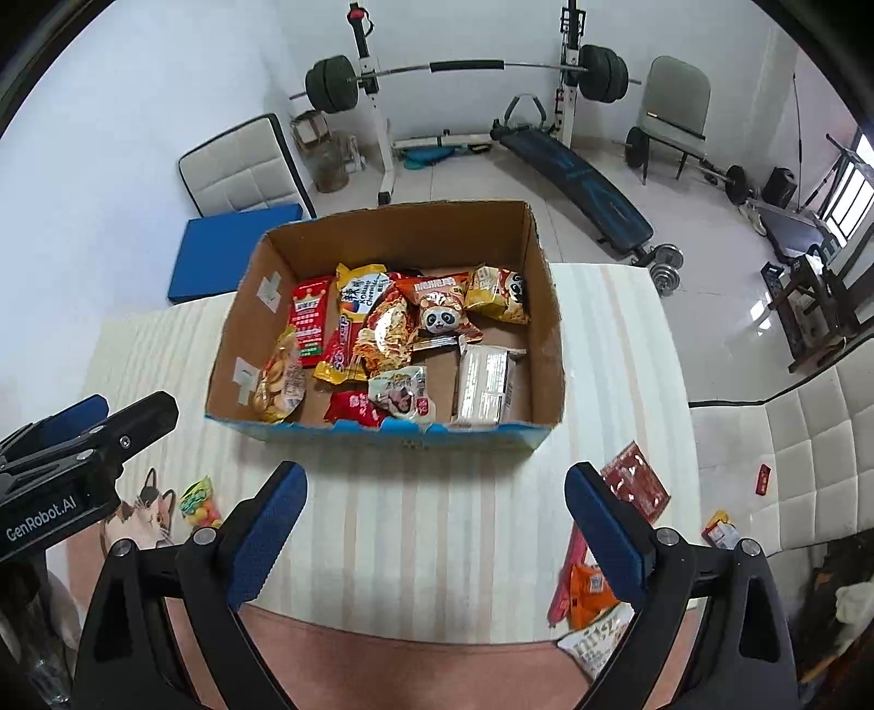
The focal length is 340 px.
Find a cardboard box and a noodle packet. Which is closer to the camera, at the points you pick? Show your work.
Cardboard box: at (435, 237), depth ≈ 40.6 cm
Noodle packet: at (496, 291), depth ≈ 36.9 cm
Depths: 36.9 < 40.6
Closer: noodle packet
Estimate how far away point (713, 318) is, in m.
1.178
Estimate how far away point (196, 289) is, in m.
0.825
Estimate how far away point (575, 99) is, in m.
1.264
